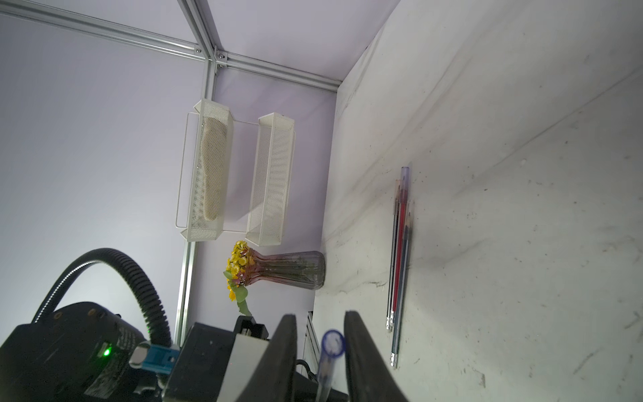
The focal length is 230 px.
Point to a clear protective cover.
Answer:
(332,343)

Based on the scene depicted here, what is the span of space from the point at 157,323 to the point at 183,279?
636 mm

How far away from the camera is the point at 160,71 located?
66.5 centimetres

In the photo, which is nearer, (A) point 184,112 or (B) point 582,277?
(B) point 582,277

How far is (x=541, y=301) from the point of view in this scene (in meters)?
0.149

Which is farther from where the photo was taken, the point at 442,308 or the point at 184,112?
the point at 184,112

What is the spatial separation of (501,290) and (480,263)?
2.4cm

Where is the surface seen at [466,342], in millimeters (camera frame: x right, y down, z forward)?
(130, 119, 198)

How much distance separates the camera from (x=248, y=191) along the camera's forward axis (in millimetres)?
719

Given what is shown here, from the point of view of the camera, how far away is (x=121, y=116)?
2.128 ft

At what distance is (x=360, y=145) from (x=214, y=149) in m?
0.373

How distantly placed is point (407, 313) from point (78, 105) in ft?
3.052

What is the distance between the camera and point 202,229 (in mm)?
583

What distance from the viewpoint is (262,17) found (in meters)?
0.529

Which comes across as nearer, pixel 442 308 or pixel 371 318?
pixel 442 308

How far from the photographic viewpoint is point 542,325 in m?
0.147

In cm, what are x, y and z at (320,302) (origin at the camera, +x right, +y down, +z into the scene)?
(0.9, 29.1, 66.5)

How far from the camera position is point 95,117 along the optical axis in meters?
0.636
